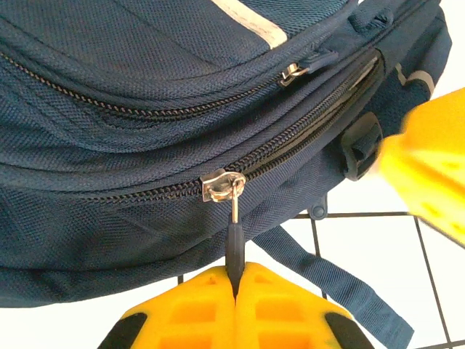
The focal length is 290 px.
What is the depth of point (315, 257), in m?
0.204
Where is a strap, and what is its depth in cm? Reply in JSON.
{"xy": [349, 291], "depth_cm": 20.2}
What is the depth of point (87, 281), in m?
0.129
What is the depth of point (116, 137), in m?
0.099
